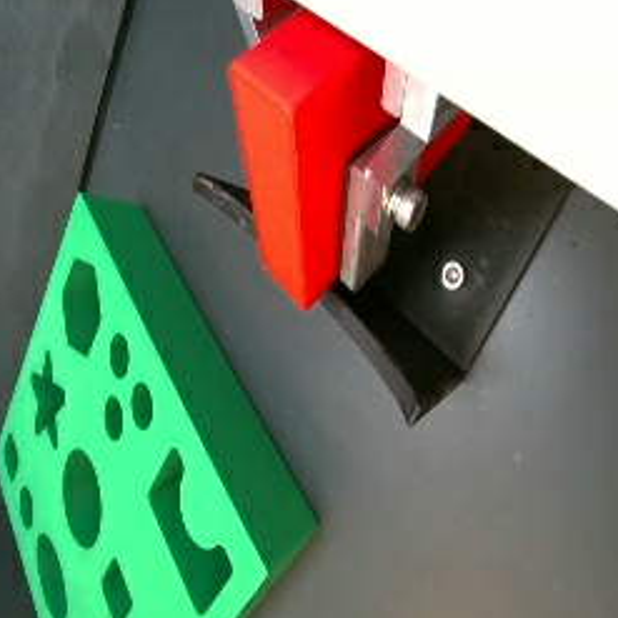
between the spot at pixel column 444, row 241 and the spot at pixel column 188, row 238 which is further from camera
The spot at pixel column 188, row 238
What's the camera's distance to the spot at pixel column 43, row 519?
30 cm
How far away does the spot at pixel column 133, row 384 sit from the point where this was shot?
24 cm
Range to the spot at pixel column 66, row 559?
29 cm
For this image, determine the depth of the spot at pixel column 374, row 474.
21 cm
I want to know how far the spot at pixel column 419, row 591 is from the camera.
20 cm
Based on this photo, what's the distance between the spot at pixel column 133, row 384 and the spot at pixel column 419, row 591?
18 cm
